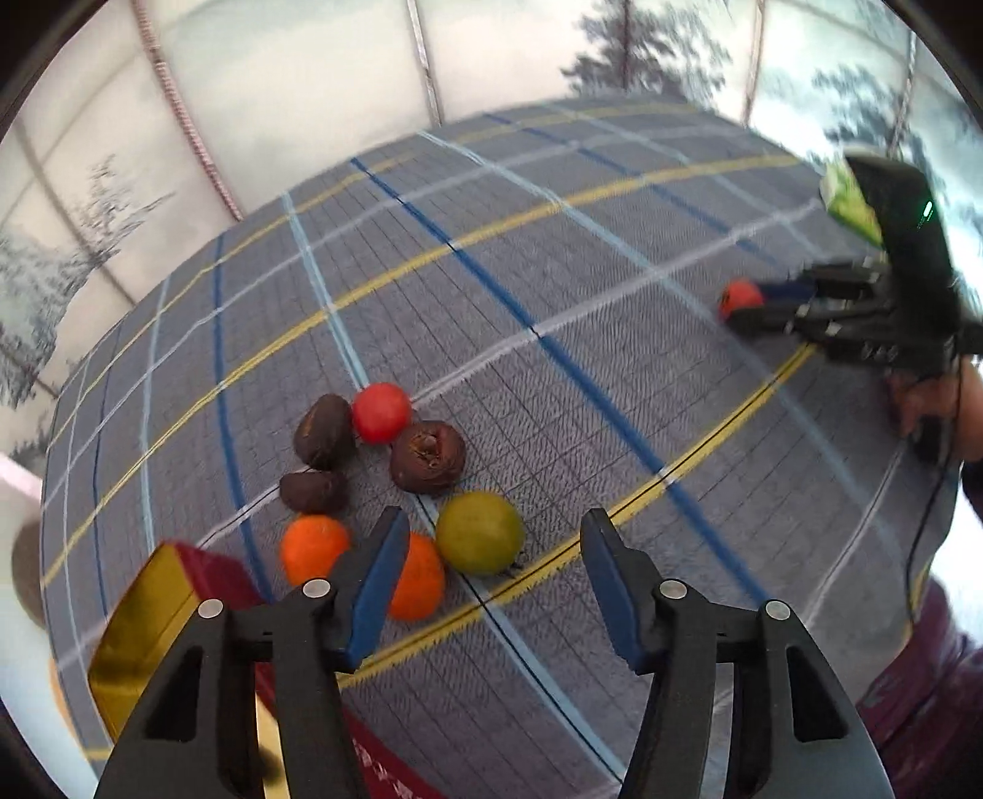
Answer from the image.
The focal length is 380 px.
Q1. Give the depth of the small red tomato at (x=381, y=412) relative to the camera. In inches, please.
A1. I'd say 6.9 inches.

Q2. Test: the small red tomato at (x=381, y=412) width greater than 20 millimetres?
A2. Yes.

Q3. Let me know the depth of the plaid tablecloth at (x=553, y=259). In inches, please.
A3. Estimated at 9.8 inches.

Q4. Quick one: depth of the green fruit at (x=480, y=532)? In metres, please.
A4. Approximately 0.137 metres.

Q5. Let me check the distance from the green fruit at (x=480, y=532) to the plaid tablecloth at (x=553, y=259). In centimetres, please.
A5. It's about 19.6 centimetres.

